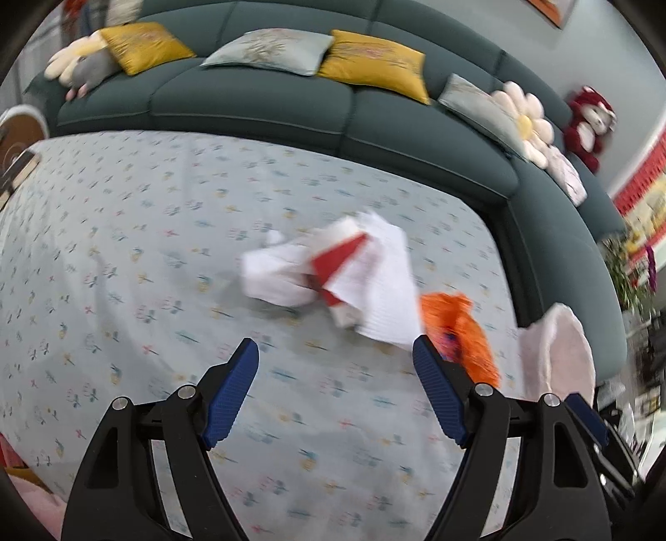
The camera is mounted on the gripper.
Q: farther from camera: point column 203, row 79 or point column 462, row 357?
(A) point column 462, row 357
(B) point column 203, row 79
A: (B)
Q: Say the depth of point column 448, row 333.
(A) 6.6 inches
(B) 10.4 inches
A: (B)
Q: Depth reading at point column 451, row 192?
(A) 34.2 inches
(B) 50.3 inches
(C) 23.3 inches
A: (A)
Q: What's the range from the camera to point column 290, row 324?
(A) 9.4 inches
(B) 31.5 inches
(C) 57.5 inches
(D) 17.2 inches
A: (A)
Q: Now find how far point column 451, row 192 is from point column 462, row 357.
(A) 63.6 inches
(B) 31.3 inches
A: (B)
Q: What is the distance between the camera and point column 187, row 211?
(A) 18.1 inches
(B) 10.8 inches
A: (B)
Q: depth from camera for point column 277, row 316
(A) 40.6 inches
(B) 9.4 inches
(C) 19.6 inches
(D) 4.6 inches
A: (B)
